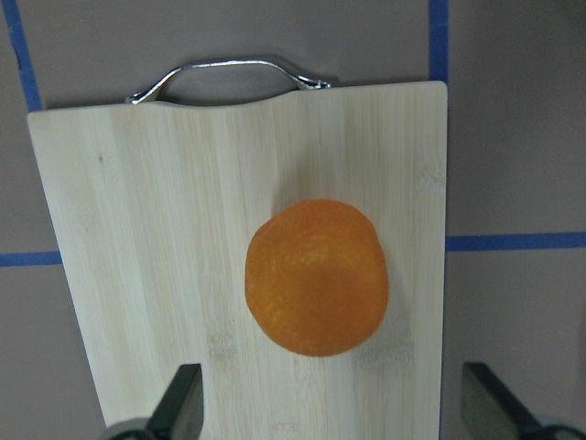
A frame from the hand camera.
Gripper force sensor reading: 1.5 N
What depth does the camera see the point at 328,263 at? Answer in centimeters. Use a full sentence.
=> The distance between the lens and the point at 328,263 is 18.2 cm.
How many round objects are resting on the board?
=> There is one round object on the board.
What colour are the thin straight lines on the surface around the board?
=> Blue
Would the point at 448,183 be farther from the viewpoint than the orange at 318,278? Return a boolean.
=> true
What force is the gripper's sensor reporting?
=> The gripper force sensor is reporting 1.5 N.
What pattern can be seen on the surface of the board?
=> It has faint, straight wood grain running along it in pale stripes.
